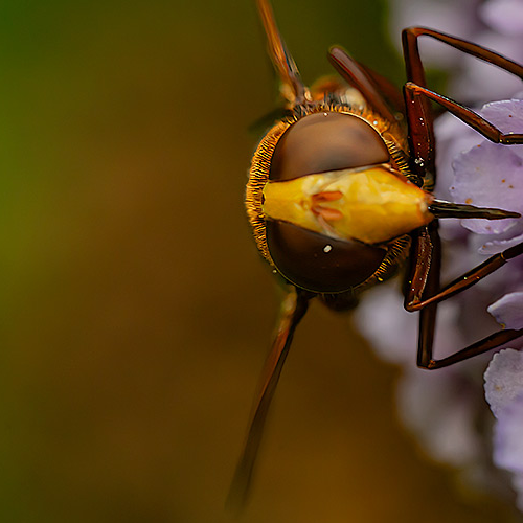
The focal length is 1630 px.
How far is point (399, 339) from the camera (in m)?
0.08
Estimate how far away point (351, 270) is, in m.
0.07
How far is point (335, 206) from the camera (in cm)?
6.7
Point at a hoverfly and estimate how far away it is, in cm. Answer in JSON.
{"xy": [359, 190], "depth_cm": 6.7}
